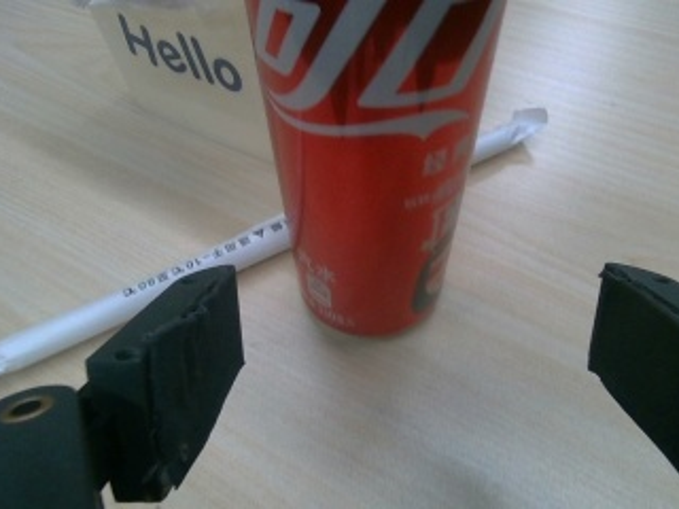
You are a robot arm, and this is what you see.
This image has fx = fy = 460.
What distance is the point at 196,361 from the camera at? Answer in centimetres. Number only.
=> 7.9
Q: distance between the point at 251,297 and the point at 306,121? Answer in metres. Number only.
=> 0.095
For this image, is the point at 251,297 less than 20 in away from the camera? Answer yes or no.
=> yes
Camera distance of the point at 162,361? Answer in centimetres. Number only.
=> 6.9
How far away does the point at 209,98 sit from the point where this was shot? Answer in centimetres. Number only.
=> 22.1
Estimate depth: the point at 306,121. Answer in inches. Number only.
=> 4.3
